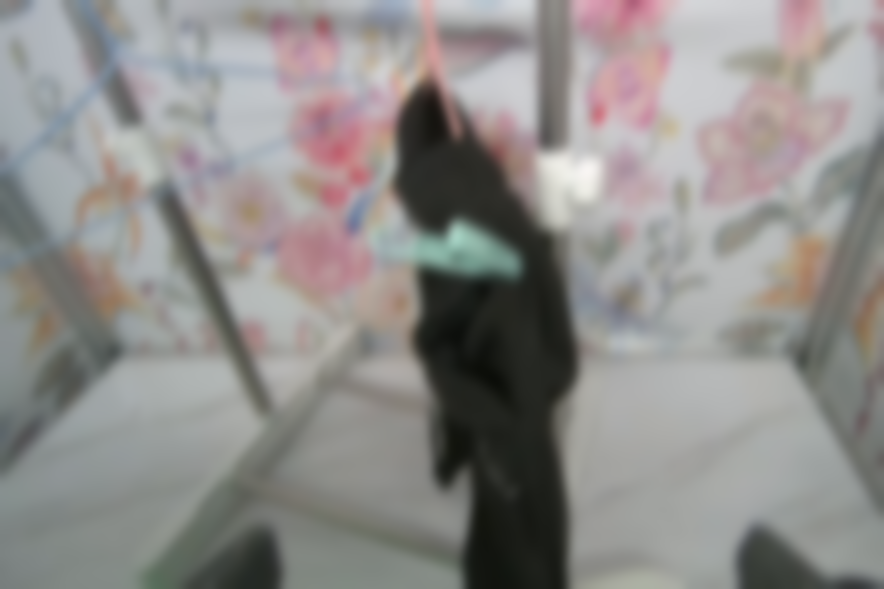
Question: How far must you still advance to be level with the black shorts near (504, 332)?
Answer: 122 mm

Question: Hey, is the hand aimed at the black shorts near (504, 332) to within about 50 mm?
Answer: Yes

